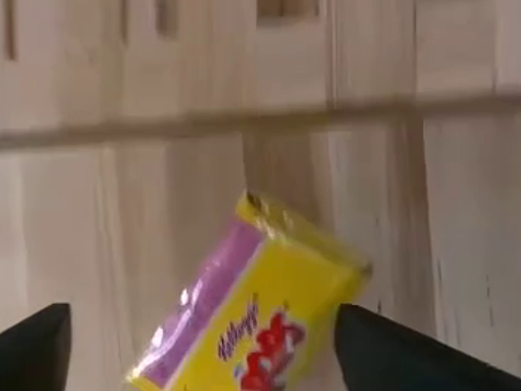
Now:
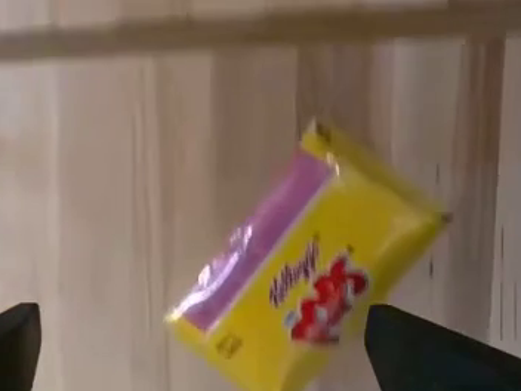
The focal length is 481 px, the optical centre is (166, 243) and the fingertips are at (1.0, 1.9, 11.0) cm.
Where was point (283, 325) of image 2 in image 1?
[232, 378]
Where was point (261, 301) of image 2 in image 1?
[210, 356]
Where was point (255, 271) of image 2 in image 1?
[203, 329]
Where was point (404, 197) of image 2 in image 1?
[328, 255]
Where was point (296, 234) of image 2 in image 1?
[238, 293]
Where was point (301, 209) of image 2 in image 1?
[241, 270]
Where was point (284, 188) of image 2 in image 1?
[225, 252]
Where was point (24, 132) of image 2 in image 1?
out of view
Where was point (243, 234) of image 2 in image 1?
[190, 296]
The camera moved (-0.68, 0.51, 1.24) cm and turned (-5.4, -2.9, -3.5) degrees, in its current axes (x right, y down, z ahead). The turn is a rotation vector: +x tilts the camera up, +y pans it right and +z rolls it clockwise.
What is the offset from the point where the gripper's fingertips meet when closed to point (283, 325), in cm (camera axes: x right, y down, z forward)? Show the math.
Same point in image 1: (232, 378)
Lens distortion: small
Corrected for the turn = (232, 378) rotated by (5.4, 2.9, 3.5) degrees = (248, 336)
Parallax in x = 248 − 283 = -35 px
Pixels from centre = 248 − 166 = 82 px
Depth = (focal length × move right − pixels from centre × move ahead) / parallax = (481 × (-0.68) − 82 × 1.24) / (-35) = (-327.08 − 101.68) / (-35) = -428.76 / (-35) = 12.3 cm
Right of the camera = (x − centre x) × depth / focal length = (283 − 166) × 12.3 / 481 = 3.0 cm
Down from the camera = (y − centre y) × depth / focal length = (325 − 243) × 12.3 / 481 = 2.1 cm
Offset = (right, down, depth) − fingertips = (3.0, 2.1, 12.3) − (1.0, 1.9, 11.0) = (2.0, 0.2, 1.3) cm
Between the fingers? maybe
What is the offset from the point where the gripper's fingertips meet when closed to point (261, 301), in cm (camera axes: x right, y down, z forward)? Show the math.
Same point in image 1: (210, 356)
Lens distortion: small
Corrected for the turn = (210, 356) rotated by (5.4, 2.9, 3.5) degrees = (228, 313)
Parallax in x = 228 − 261 = -33 px
Pixels from centre = 228 − 166 = 62 px
Depth = (focal length × move right − pixels from centre × move ahead) / parallax = (481 × (-0.68) − 62 × 1.24) / (-33) = (-327.08 − 76.88) / (-33) = -403.96 / (-33) = 12.2 cm
Right of the camera = (x − centre x) × depth / focal length = (261 − 166) × 12.2 / 481 = 2.4 cm
Down from the camera = (y − centre y) × depth / focal length = (301 − 243) × 12.2 / 481 = 1.5 cm
Offset = (right, down, depth) − fingertips = (2.4, 1.5, 12.2) − (1.0, 1.9, 11.0) = (1.4, -0.4, 1.2) cm
Between the fingers? maybe
